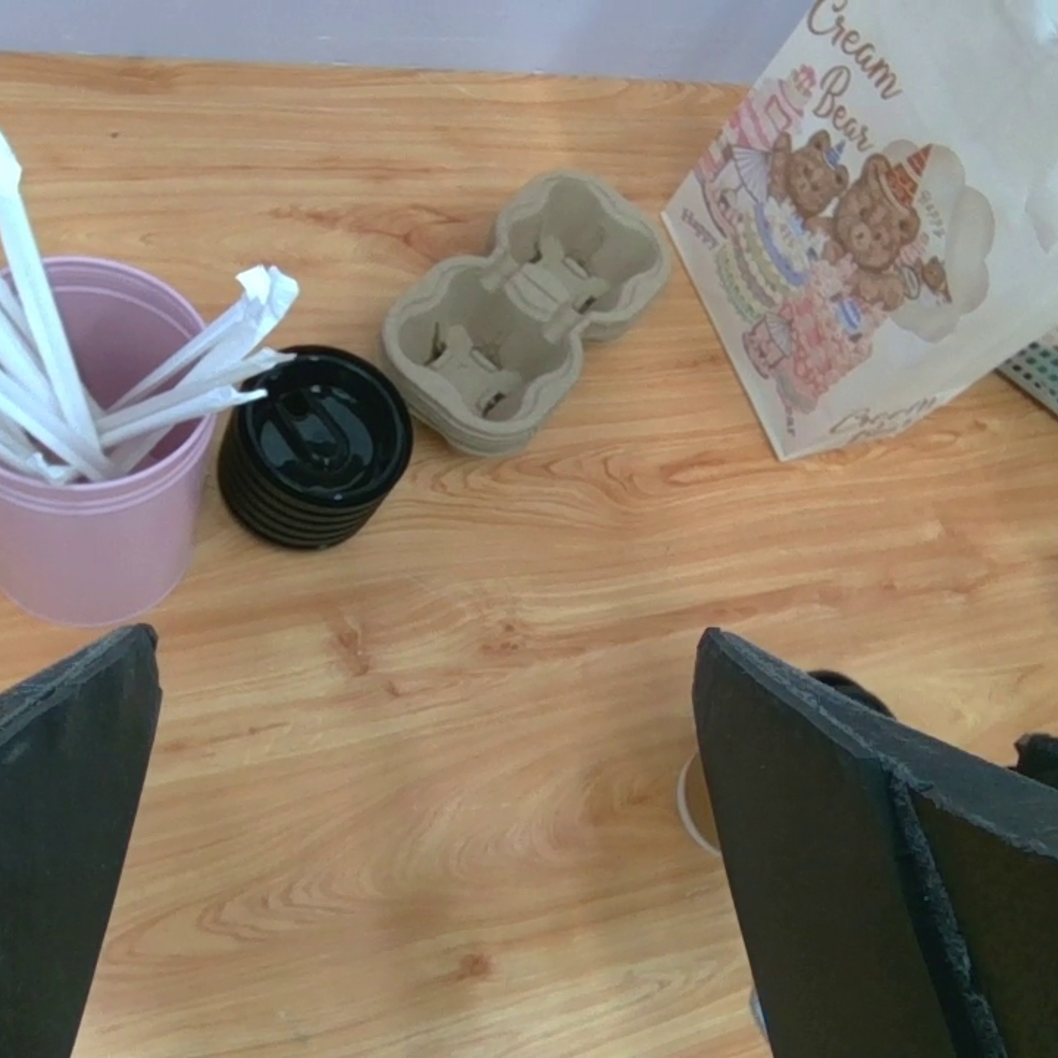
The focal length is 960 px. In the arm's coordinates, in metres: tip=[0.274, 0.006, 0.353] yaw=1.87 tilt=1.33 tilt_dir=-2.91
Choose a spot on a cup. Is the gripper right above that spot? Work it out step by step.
Cup: pixel (85, 541)
Going straight down, the gripper lands at: (243, 885)
Gap right in the image ~ -0.083 m
Gap up in the image ~ 0.115 m
Image right, in the arm's axes = (cos(yaw), sin(yaw)) = (cos(1.87), sin(1.87)) = (-0.295, 0.956)
Image up, in the arm's axes = (-sin(yaw), cos(yaw)) = (-0.956, -0.295)
Move = gap right * image right + gap up * image up = -0.083 * (-0.295, 0.956) + 0.115 * (-0.956, -0.295) = (-0.085, -0.113) m
New position = tip + move = (0.274, 0.006) + (-0.085, -0.113) = (0.189, -0.107) m
Distance to move = sqrt((-0.085)**2 + (-0.113)**2) = 0.141 m
Lined up (within 0.02 m)? 0.141 >= 0.02, so no
